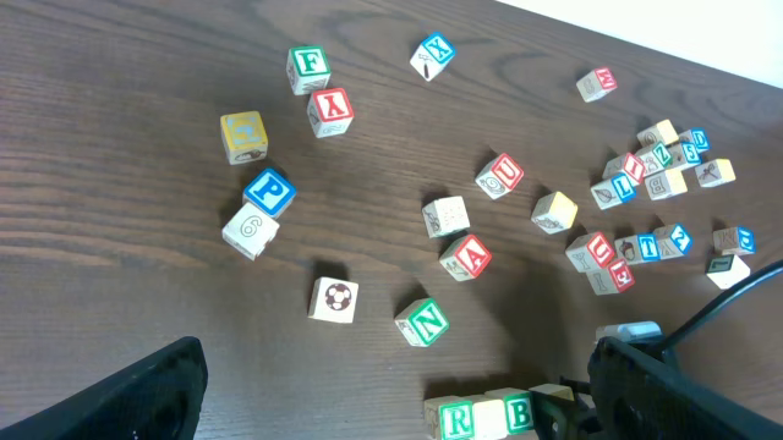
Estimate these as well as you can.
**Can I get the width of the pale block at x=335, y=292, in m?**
Roughly 0.033m.

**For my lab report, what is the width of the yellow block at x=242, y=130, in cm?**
Roughly 3.0cm.

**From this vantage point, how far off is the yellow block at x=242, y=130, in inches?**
Roughly 12.3in.

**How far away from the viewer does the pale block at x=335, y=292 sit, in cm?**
Roughly 30.5cm.

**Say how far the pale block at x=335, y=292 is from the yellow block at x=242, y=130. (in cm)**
Roughly 14.7cm.

